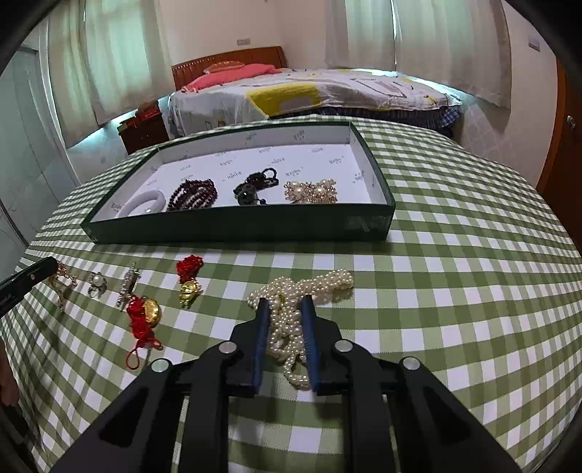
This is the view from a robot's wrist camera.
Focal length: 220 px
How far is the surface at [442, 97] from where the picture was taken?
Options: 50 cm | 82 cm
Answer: 82 cm
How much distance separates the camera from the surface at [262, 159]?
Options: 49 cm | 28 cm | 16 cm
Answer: 28 cm
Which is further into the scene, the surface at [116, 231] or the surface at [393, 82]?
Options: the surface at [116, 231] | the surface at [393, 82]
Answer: the surface at [393, 82]
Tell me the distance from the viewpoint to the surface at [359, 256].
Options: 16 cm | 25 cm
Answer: 16 cm
